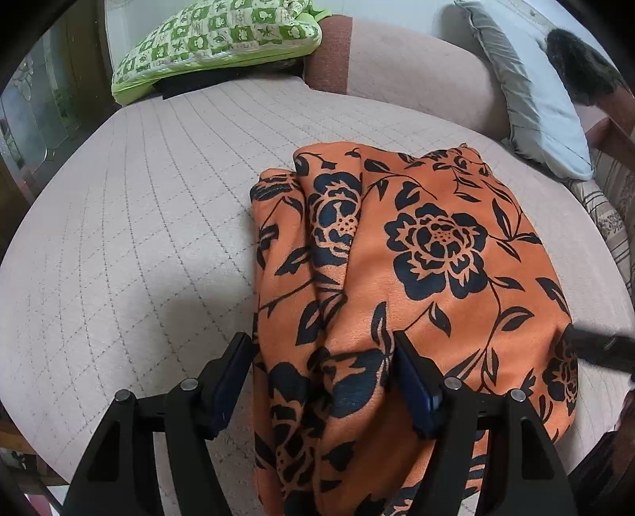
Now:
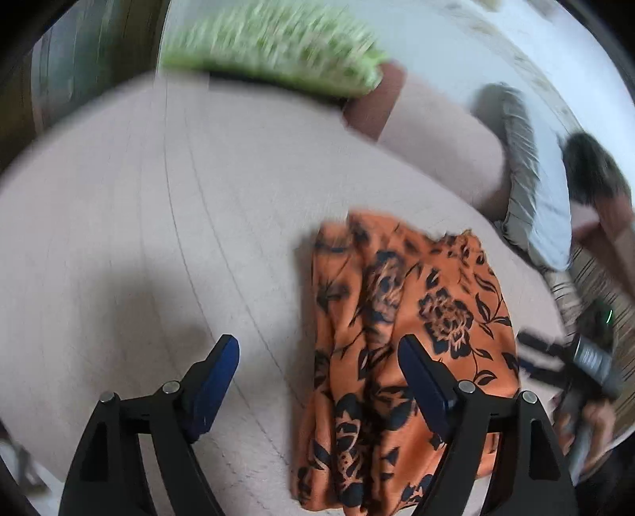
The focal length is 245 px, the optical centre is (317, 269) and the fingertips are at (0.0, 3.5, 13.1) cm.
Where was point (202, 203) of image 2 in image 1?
[154, 199]
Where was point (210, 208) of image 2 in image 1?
[160, 201]
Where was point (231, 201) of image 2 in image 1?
[180, 188]
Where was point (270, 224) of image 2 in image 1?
[218, 195]
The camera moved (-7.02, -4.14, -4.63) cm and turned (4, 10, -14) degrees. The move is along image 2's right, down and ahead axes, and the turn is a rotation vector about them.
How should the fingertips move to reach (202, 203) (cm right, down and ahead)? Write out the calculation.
Match in image 1: (154, 199)
Lens distortion: too large to triangulate
Depth by eye ≈ 21.6 cm
Right of the camera ≈ -11.3 cm
Down from the camera ≈ -6.5 cm
From the fingertips = (right, down, depth) - fingertips = (-11.3, -6.5, 21.6) - (0.0, 3.5, 13.1) = (-11.3, -10.0, 8.5) cm
Would closing now pinch that exact spot? no
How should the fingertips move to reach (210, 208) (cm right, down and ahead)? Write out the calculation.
Match in image 1: (160, 201)
Lens distortion: too large to triangulate
Depth by eye ≈ 21.7 cm
Right of the camera ≈ -10.3 cm
Down from the camera ≈ -5.9 cm
From the fingertips = (right, down, depth) - fingertips = (-10.3, -5.9, 21.7) - (0.0, 3.5, 13.1) = (-10.3, -9.4, 8.6) cm
Would closing now pinch that exact spot? no
